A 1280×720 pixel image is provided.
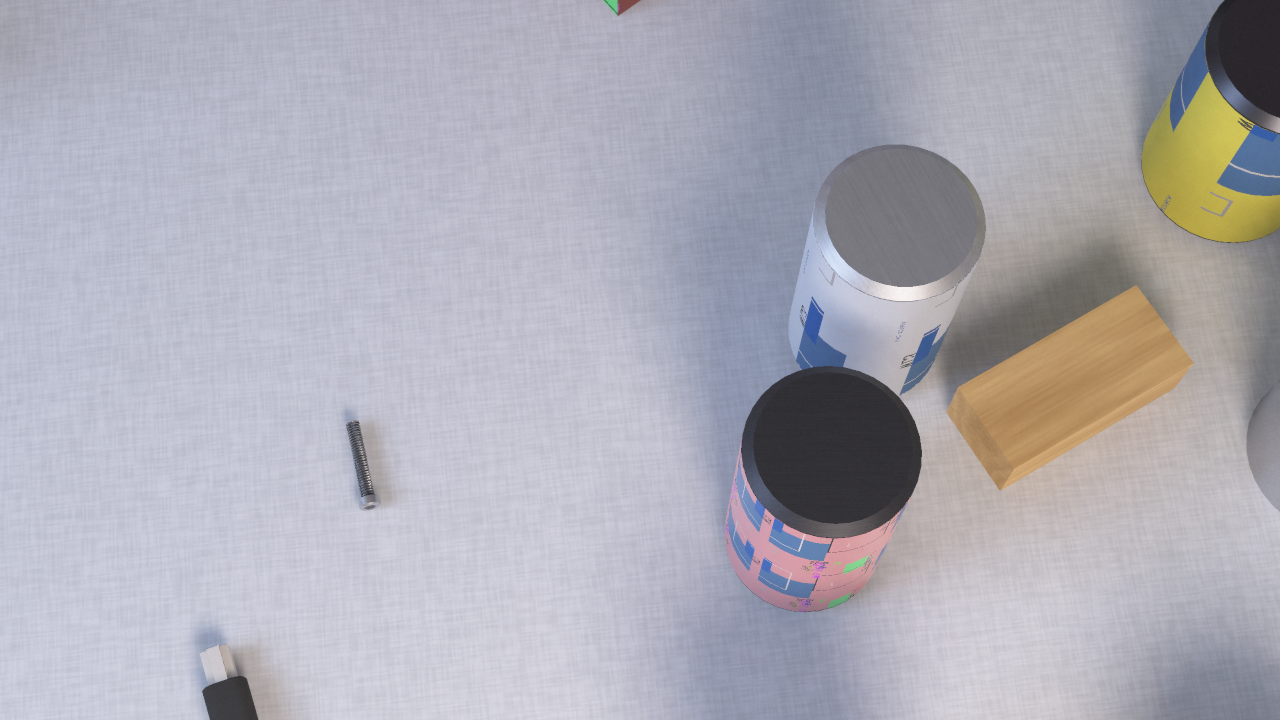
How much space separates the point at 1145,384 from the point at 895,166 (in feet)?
0.513

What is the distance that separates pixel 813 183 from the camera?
0.879 metres

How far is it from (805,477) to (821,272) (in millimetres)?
91

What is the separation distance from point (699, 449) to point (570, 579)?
79 millimetres

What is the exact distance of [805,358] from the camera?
0.828m

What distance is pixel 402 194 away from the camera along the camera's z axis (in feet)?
2.869

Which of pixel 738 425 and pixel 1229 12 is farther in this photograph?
pixel 738 425

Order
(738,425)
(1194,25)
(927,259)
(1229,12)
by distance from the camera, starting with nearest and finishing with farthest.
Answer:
(927,259), (1229,12), (738,425), (1194,25)

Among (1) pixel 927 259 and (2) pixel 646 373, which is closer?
(1) pixel 927 259

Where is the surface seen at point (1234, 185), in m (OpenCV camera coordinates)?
(0.250, -0.073, 0.819)

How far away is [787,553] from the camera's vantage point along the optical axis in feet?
2.396

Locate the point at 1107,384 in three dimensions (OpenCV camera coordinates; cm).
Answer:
(19.6, 1.0, 81.3)

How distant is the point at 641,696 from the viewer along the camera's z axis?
79.5cm

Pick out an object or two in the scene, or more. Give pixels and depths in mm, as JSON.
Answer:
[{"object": "block", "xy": [1068, 387], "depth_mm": 812}]

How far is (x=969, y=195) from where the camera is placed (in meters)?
0.743

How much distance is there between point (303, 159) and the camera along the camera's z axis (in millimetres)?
880

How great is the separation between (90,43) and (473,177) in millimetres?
191

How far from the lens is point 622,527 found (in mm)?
821
